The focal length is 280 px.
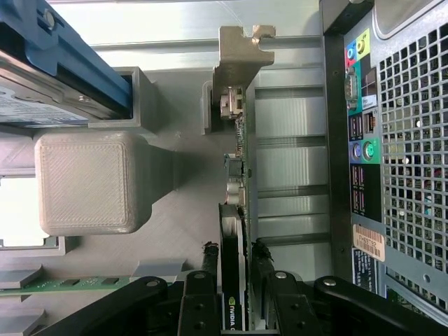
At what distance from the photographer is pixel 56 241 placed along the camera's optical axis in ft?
0.651

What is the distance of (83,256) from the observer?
0.214 meters

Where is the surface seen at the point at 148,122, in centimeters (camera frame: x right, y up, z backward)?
(-5.1, 3.4, -18.9)

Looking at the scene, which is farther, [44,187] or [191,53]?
[191,53]

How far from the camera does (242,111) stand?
13.4 cm

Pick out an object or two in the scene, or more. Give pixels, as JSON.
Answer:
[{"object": "gpu", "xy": [237, 150]}]

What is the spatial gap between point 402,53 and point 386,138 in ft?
0.154

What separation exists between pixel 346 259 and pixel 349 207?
4.0 cm

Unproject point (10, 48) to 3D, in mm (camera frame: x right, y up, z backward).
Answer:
(-60, 35, -77)

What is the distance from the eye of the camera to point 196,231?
21.7cm

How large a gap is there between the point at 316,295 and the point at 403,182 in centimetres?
9.3

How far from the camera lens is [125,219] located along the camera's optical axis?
74mm

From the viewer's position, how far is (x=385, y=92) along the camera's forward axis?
0.161 m

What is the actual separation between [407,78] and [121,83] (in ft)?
0.514

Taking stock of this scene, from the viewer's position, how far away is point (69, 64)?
104 mm

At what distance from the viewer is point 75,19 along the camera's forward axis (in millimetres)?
215

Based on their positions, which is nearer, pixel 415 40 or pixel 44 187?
pixel 44 187

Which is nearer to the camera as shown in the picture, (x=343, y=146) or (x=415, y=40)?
(x=415, y=40)
